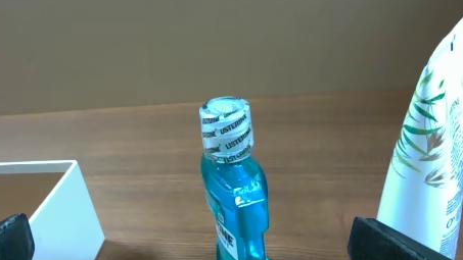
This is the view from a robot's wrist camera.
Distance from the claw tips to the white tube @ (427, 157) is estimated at 130 millimetres.
